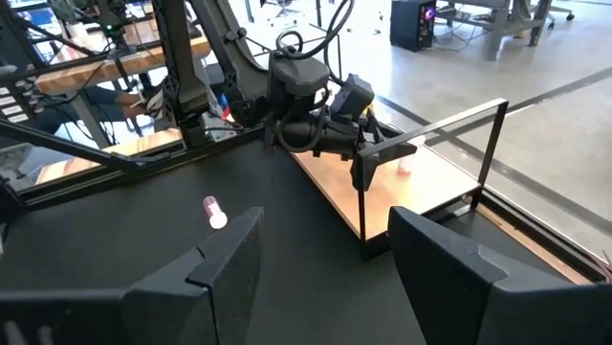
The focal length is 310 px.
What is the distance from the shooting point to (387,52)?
3.496 metres

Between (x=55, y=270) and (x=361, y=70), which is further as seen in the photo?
(x=361, y=70)

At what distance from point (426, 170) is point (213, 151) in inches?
17.31

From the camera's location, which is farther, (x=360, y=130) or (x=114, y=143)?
(x=114, y=143)

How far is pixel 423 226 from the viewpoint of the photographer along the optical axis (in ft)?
0.285

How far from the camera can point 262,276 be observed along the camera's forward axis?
41.9 cm

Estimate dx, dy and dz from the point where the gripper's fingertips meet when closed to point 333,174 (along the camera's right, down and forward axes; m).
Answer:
(0.037, -0.011, 0.395)

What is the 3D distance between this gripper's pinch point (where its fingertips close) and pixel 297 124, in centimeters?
31.9

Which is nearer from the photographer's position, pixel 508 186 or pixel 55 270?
pixel 55 270

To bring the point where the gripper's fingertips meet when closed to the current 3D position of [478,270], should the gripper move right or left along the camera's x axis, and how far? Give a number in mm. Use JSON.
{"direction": "right", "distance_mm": 25}

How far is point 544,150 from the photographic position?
182.5cm

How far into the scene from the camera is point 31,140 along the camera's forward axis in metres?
0.544

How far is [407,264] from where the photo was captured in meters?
0.091

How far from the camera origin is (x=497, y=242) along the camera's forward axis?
0.416 metres

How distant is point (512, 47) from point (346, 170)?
3504mm

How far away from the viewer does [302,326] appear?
0.359 m

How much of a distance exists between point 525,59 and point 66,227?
3.542m

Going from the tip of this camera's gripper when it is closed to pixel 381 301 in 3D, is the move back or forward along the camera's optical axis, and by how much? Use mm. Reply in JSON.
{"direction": "forward", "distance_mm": 262}

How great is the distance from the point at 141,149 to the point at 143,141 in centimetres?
3.5

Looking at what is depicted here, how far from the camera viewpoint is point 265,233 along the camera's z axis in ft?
1.577

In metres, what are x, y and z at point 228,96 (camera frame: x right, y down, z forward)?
(-0.107, -0.105, 0.443)

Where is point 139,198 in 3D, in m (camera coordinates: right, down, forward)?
(-0.313, 0.054, 0.592)

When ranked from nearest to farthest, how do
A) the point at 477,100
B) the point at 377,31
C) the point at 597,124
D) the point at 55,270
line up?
the point at 55,270 < the point at 597,124 < the point at 477,100 < the point at 377,31

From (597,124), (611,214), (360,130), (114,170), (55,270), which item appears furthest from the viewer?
(597,124)

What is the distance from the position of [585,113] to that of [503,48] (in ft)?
4.440

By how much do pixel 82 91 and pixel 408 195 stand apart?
1590 mm

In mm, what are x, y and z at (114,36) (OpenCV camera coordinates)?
(-893, -628, 1458)
